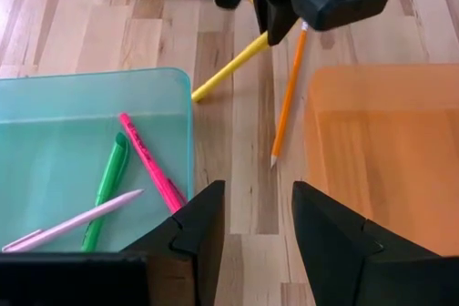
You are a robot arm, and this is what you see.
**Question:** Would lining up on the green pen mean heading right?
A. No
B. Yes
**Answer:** A.

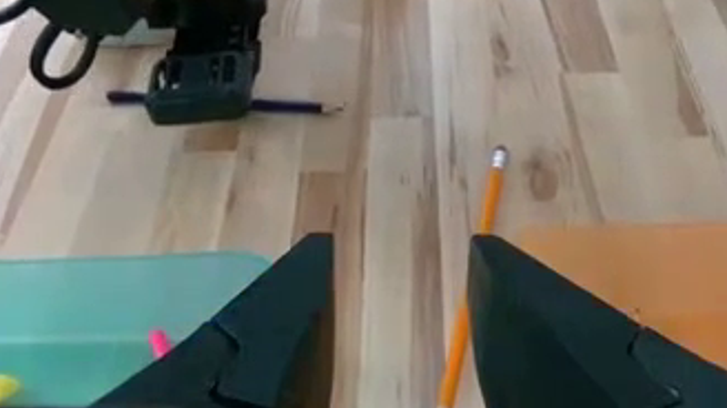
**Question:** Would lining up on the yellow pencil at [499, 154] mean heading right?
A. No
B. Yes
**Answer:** B.

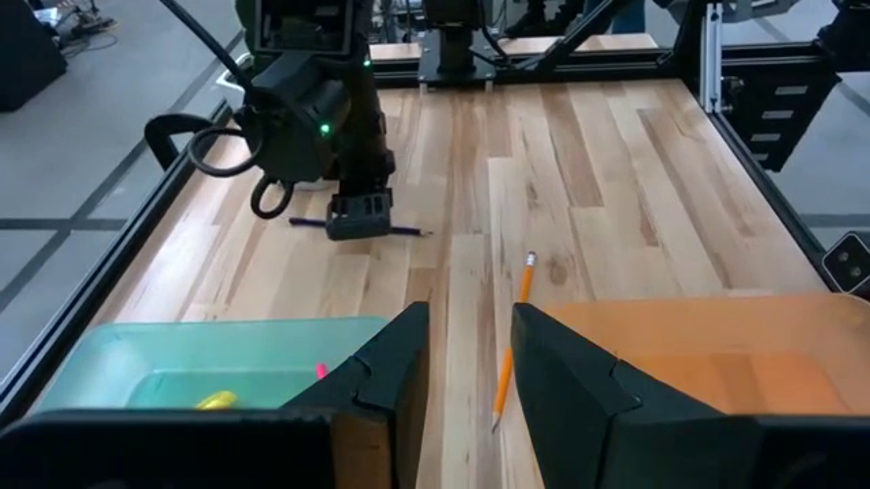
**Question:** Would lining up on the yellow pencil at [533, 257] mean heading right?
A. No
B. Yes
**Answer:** B.

